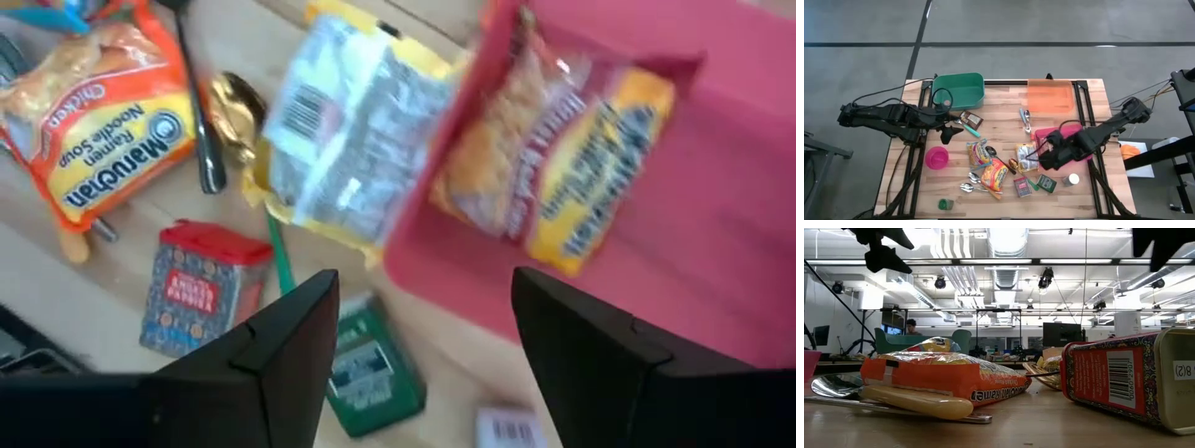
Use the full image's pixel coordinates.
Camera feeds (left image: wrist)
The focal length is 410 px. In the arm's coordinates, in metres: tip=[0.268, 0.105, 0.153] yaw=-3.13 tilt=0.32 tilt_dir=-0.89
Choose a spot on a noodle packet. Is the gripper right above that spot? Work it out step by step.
Noodle packet: pixel (566, 168)
Going straight down, the gripper lands at: (462, 226)
Error right in the picture ≈ 0.054 m
Error up in the picture ≈ 0.036 m
Picture right, in the arm's axes = (cos(yaw), sin(yaw)) = (cos(-3.13), sin(-3.13)) = (-1.000, -0.012)
Picture up, in the arm's axes = (-sin(yaw), cos(yaw)) = (0.012, -1.000)
Move = error right × picture right + error up × picture up = 0.054 × (-1.000, -0.012) + 0.036 × (0.012, -1.000) = (-0.054, -0.037) m
Goal = tip + move = (0.268, 0.105) + (-0.054, -0.037) = (0.214, 0.068) m
Distance to move = √((-0.054)² + (-0.037)²) = 0.065 m
Lined up (within 0.02 m)? 0.065 ≥ 0.02, so no
